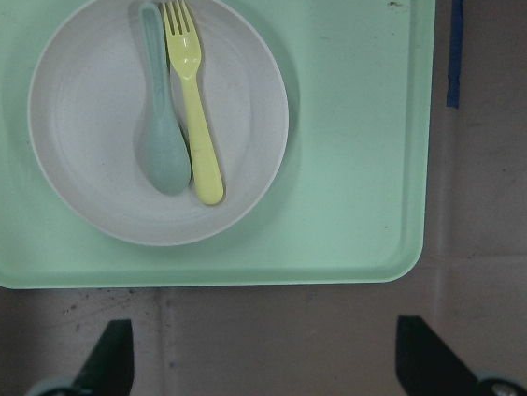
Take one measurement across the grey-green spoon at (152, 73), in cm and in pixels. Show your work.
Physical size ≈ 15.0 cm
Edges: (141, 6), (172, 194)
Size in the image = √((172 - 141)² + (194 - 6)²) = 191 px
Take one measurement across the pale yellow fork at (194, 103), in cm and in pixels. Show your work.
Physical size ≈ 16.2 cm
Edges: (174, 1), (214, 203)
Size in the image = √((214 - 174)² + (203 - 1)²) = 206 px
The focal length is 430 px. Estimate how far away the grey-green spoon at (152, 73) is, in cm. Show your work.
Distance = focal length × physical size / size in the image = 430 × 15.0 / 191 = 33.8 cm
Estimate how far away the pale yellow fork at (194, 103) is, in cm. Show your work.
Distance = focal length × physical size / size in the image = 430 × 16.2 / 206 = 33.8 cm
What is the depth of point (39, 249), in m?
0.371
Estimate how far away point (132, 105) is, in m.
0.351
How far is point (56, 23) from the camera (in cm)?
34.3
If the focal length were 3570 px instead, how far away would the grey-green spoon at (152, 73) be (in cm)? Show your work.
Distance = focal length × physical size / size in the image = 3570 × 15.0 / 191 = 280.4 cm
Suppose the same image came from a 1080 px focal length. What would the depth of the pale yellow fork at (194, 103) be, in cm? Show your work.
Distance = focal length × physical size / size in the image = 1080 × 16.2 / 206 = 84.9 cm
